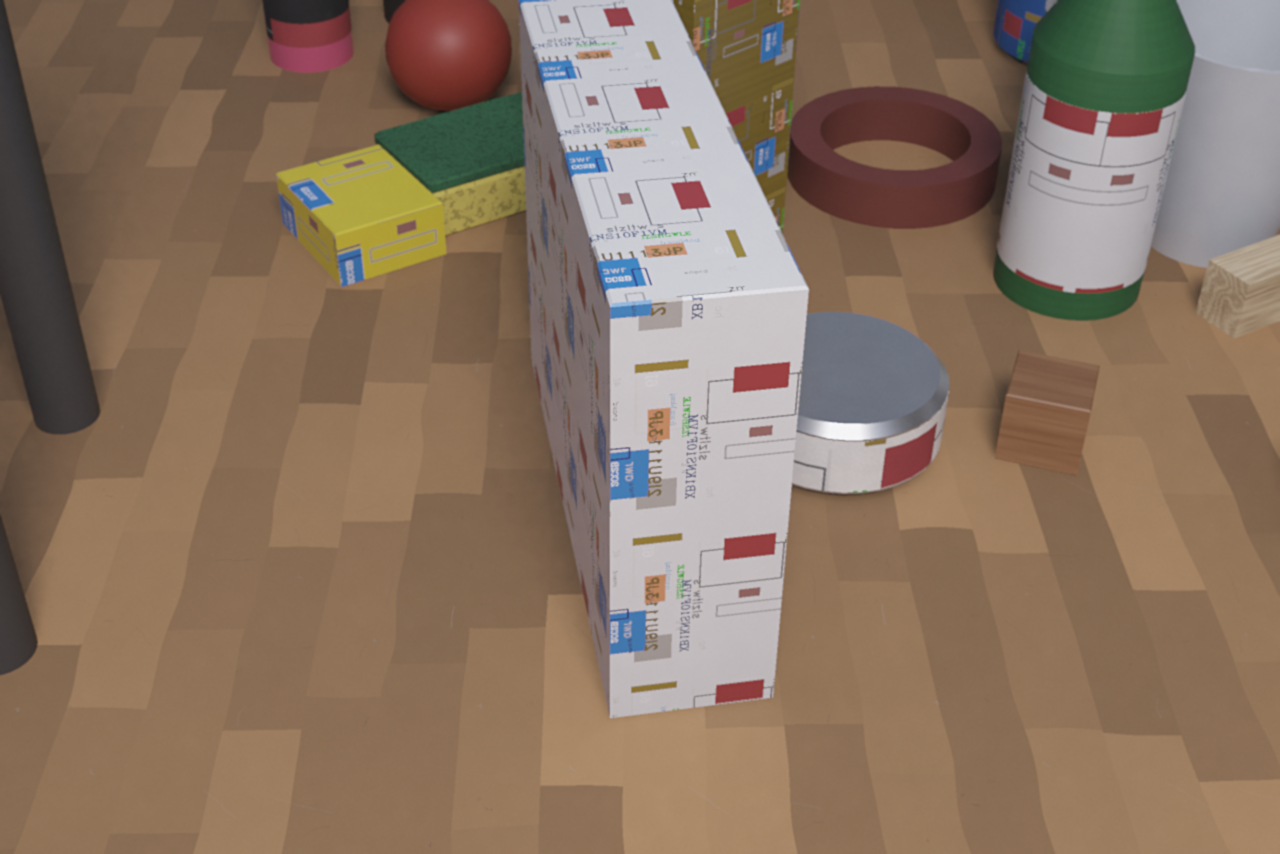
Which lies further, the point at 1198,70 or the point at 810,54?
the point at 810,54

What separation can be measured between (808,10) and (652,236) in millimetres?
577

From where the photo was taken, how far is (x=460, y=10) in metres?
0.865

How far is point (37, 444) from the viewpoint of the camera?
0.669 m

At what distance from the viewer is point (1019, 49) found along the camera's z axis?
0.947 meters

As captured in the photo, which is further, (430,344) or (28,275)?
(430,344)

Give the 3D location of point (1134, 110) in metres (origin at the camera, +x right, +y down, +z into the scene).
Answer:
(0.204, -0.131, 0.685)

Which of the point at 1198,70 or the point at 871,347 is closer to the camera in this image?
the point at 871,347

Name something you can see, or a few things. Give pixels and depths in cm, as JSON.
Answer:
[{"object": "box", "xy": [361, 215], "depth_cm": 75.8}]

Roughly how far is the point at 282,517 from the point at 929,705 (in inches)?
9.99

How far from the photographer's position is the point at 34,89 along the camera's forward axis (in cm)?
91.8

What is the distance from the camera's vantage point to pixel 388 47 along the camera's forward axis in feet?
2.879

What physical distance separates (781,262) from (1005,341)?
0.290m

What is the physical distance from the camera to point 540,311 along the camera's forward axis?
655 millimetres

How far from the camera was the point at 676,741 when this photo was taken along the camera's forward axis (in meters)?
0.548

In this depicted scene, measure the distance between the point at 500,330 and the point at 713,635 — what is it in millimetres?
242

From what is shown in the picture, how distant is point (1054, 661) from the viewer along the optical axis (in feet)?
1.901

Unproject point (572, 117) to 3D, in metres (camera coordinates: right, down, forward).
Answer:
(-0.022, -0.101, 0.541)
